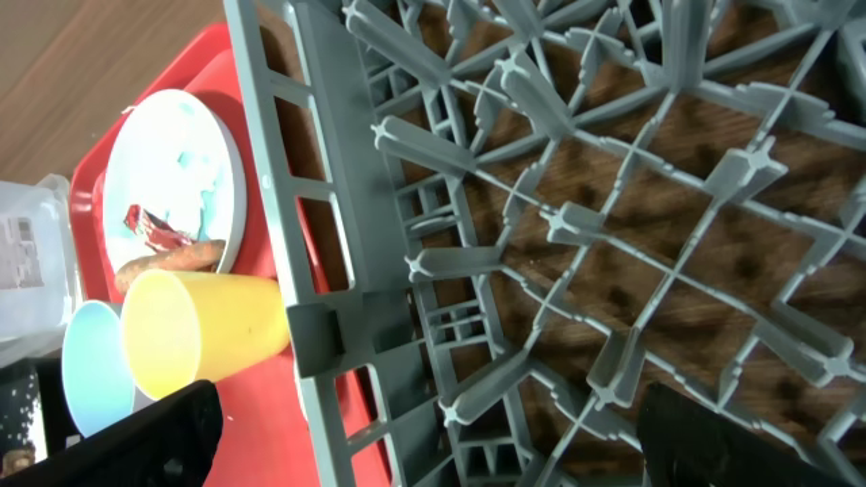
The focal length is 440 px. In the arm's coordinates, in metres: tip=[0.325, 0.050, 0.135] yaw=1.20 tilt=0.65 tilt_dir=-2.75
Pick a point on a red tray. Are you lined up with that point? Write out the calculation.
Red tray: at (265, 457)
Where the gripper would land if lowered vertically: (561, 318)
Gap right in the picture ≈ -0.215 m
Gap up in the picture ≈ -0.120 m
Picture right, in the arm's axes = (cos(yaw), sin(yaw)) = (cos(1.20), sin(1.20)) = (0.362, 0.932)
Picture up, in the arm's axes = (-sin(yaw), cos(yaw)) = (-0.932, 0.362)
Move = gap right × picture right + gap up × picture up = -0.215 × (0.362, 0.932) + (-0.120) × (-0.932, 0.362) = (0.034, -0.244) m
Goal = tip + move = (0.325, 0.050) + (0.034, -0.244) = (0.359, -0.194) m
Length of the move = √(0.034² + (-0.244)²) = 0.246 m
Lined up (within 0.02 m)? 0.246 ≥ 0.02, so no
